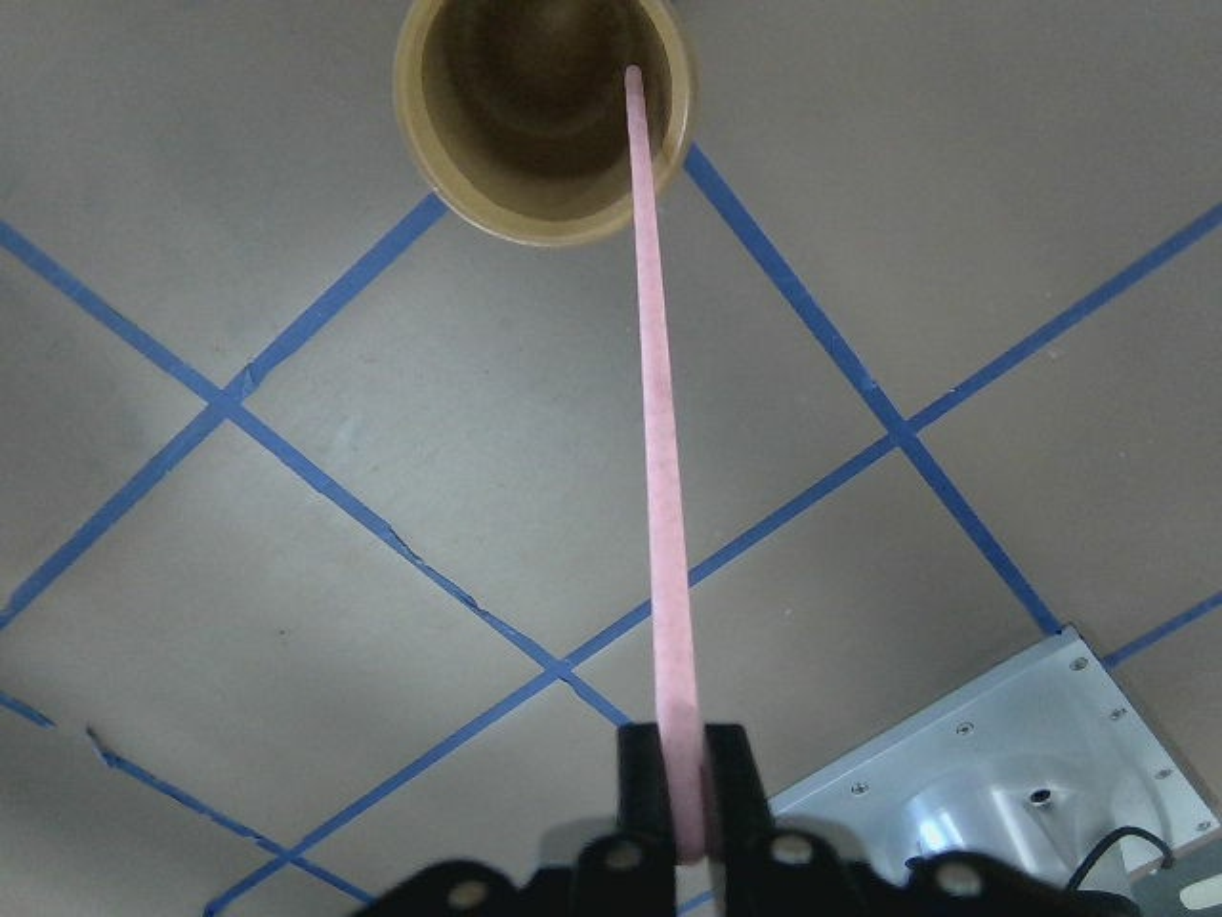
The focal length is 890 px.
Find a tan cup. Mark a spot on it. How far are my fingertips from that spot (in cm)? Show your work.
Where the fingertips would meet: pixel (680, 778), depth ~ 16.0 cm
Tan cup: pixel (506, 85), depth ~ 34.5 cm
Forward = object depth - fingertip depth = 34.5 - 16.0 = 18.5 cm
Right of the fingertips ~ -5.4 cm
Down from the fingertips ~ -20.3 cm
Straight-line distance = sqrt(forward**2 + right**2 + down**2) = sqrt(18.5**2 + (-5.4)**2 + (-20.3)**2) = 28.0 cm
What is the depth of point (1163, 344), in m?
0.44
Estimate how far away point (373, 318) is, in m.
0.40
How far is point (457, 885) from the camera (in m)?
0.10
